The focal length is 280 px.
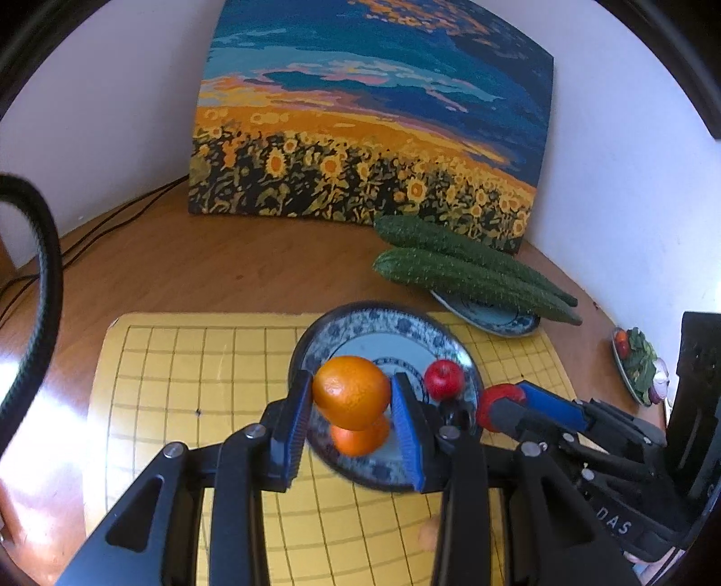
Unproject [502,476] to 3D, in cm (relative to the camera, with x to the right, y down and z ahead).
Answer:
(4.6, 5.0, 6.1)

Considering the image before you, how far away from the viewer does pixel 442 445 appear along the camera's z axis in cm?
7.2

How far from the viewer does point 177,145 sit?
0.273 metres

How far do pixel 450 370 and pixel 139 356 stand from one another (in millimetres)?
226

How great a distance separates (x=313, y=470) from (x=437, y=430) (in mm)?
103

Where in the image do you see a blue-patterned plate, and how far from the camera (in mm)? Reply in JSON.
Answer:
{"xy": [388, 325], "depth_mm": 224}

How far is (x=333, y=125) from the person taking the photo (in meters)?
0.258

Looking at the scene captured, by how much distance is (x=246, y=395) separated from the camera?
16.7 cm

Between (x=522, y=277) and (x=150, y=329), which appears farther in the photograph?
(x=522, y=277)

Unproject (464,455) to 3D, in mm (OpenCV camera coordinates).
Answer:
(33, 42, 65)

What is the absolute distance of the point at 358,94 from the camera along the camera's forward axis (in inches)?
9.53

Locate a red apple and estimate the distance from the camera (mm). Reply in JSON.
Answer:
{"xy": [444, 377], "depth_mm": 176}

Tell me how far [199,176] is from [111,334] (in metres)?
0.196

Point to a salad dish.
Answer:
(640, 365)

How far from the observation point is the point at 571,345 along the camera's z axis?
28.7 centimetres

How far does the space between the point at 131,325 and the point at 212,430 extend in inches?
4.39

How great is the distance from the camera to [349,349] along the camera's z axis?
0.667ft

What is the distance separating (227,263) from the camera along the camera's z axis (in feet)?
0.798

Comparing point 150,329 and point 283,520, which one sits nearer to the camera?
point 283,520

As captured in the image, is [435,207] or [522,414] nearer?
[522,414]
